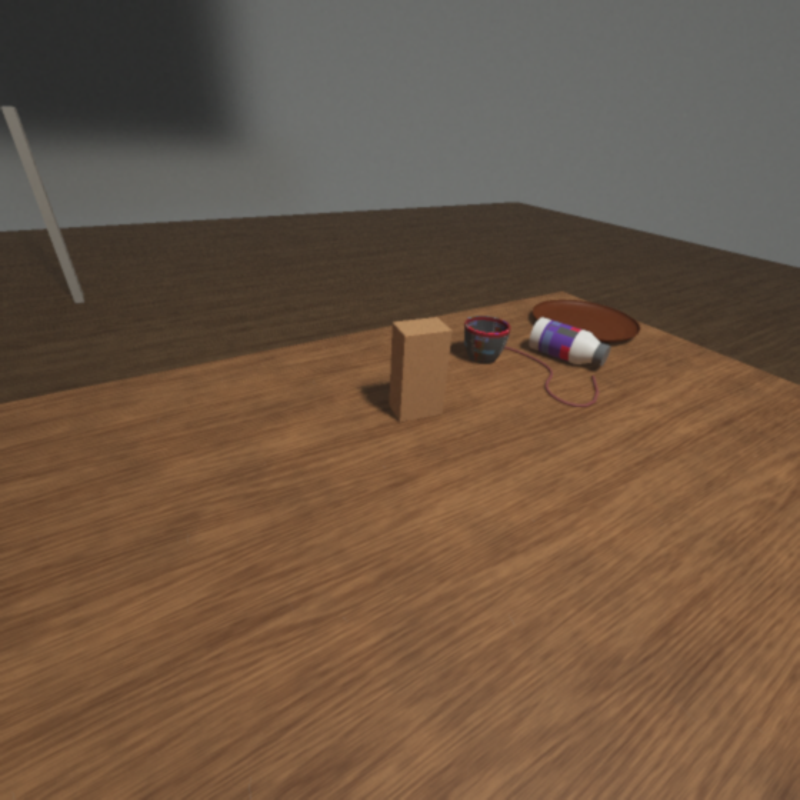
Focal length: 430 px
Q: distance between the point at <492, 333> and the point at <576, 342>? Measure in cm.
Approximately 12.5 cm
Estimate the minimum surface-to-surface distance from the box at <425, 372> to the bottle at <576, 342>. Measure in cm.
Approximately 21.1 cm
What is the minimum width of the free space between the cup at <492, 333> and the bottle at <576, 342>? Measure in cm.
Approximately 4.6 cm
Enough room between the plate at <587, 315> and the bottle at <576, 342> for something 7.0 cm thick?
Nope
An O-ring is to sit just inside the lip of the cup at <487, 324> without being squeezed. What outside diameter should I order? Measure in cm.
Approximately 5.8 cm
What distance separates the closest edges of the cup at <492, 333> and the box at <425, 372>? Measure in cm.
Approximately 11.1 cm
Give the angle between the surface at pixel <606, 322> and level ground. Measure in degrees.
Approximately 2°
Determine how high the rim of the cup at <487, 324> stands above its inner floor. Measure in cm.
Approximately 4.4 cm
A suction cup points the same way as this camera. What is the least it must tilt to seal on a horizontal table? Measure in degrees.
Approximately 57°
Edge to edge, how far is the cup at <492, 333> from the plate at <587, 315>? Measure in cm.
Approximately 12.4 cm
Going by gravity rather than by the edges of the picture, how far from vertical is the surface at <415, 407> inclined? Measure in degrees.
Approximately 0°
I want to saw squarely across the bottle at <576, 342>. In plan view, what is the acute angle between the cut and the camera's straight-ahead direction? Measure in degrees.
Approximately 42°
